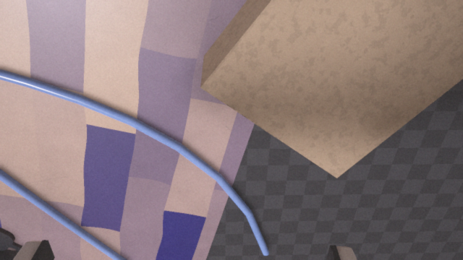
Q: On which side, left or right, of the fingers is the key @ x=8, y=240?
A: Left for the key @ x=8, y=240.
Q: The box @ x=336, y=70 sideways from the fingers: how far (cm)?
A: From here, 6.3 centimeters to the right.
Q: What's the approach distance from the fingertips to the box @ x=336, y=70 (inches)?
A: That'd be 2.5 inches.
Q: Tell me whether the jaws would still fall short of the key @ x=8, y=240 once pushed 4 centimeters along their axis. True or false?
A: True
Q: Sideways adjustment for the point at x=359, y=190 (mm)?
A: 113 millimeters to the right to line up with the point at x=359, y=190.
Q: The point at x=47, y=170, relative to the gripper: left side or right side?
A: Left, no doubt.
